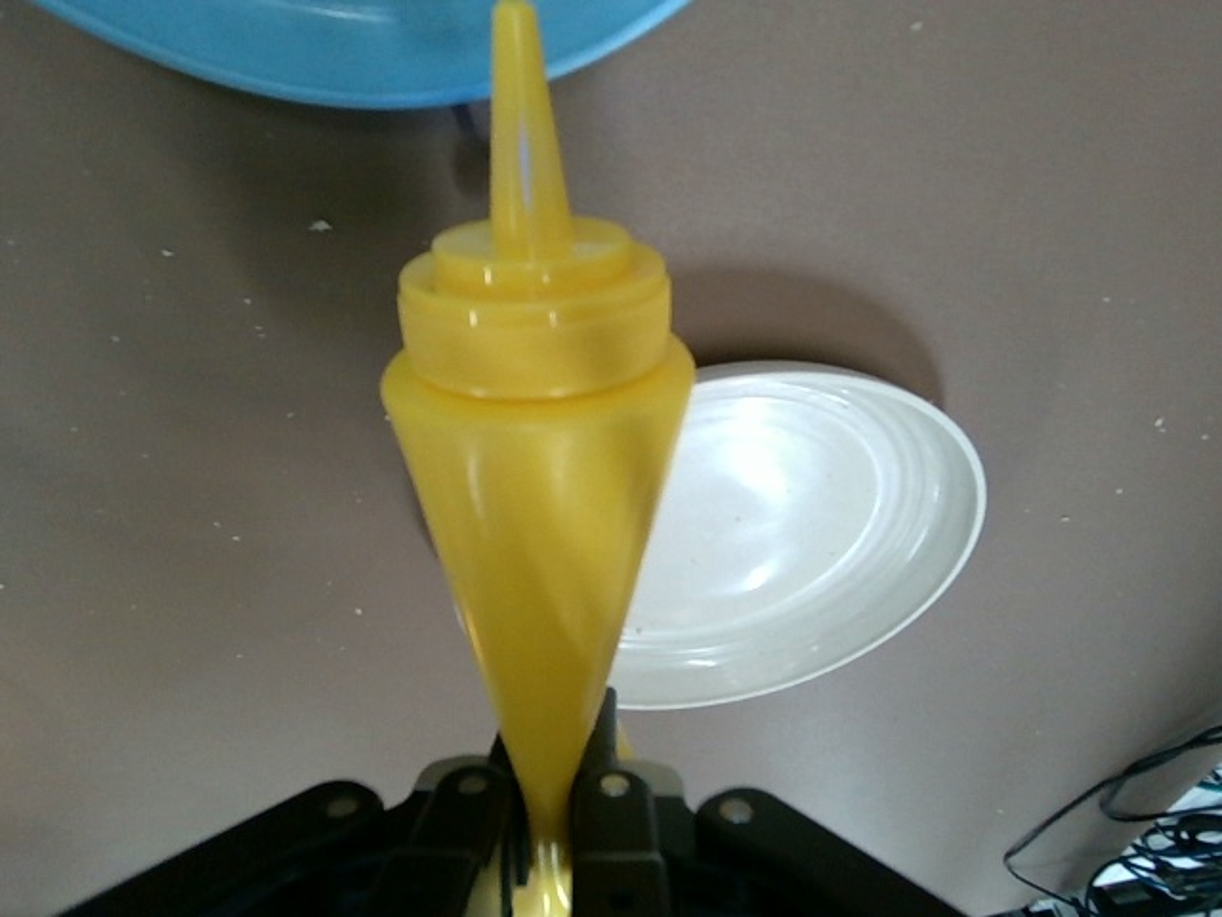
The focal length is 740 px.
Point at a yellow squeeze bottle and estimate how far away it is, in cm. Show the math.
Position in the image: (537, 390)
Edges: (394, 426), (660, 489)
Span in the image = √((660 - 394)² + (489 - 426)²) = 273 px
Real span ≈ 4.3 cm
Depth = focal length · real span / span in the image = 740 · 4.3 / 273 = 11.7 cm
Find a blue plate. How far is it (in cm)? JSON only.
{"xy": [325, 52], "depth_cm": 14.6}
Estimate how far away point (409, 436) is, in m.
0.109
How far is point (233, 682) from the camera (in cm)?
33.3
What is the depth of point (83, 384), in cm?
21.4
